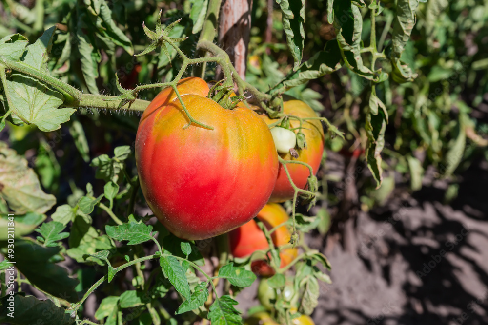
How wide is the ripening tomato seen at (x=204, y=162), for grasping purposes? No need to be exact. Answer: ~9 centimeters
Looking at this photo, what's the depth of the green tomato leaf seen at (x=35, y=91)? No need to be exact. Answer: ~31 centimeters
